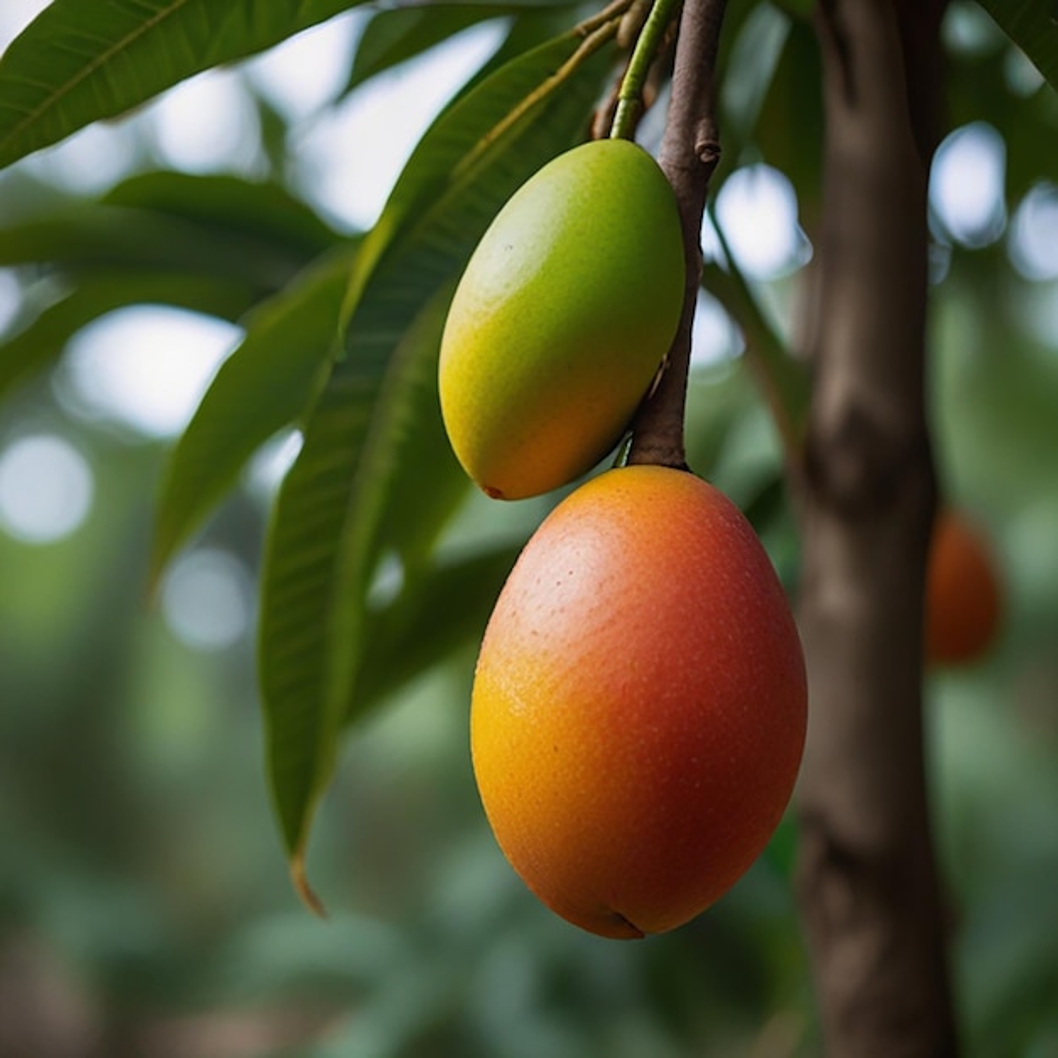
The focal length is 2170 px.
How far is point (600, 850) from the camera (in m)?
0.410
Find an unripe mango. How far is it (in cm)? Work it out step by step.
Location: (561, 320)
Edge pixels: (494, 496), (632, 144)
Span in pixels = √((632 - 494)² + (496 - 144)²) = 378 px
Real span ≈ 7.6 cm
Distance from the camera = focal length × real span / span in pixels = 2170 × 7.6 / 378 = 43.6 cm
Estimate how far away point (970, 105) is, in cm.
80.9
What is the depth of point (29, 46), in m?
0.485
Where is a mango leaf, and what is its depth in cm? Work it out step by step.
Location: (381, 404)
Edge pixels: (293, 871), (556, 39)
Span in pixels = √((556 - 293)² + (871 - 39)²) = 873 px
Real span ≈ 24.5 cm
Distance from the camera = focal length × real span / span in pixels = 2170 × 24.5 / 873 = 60.9 cm
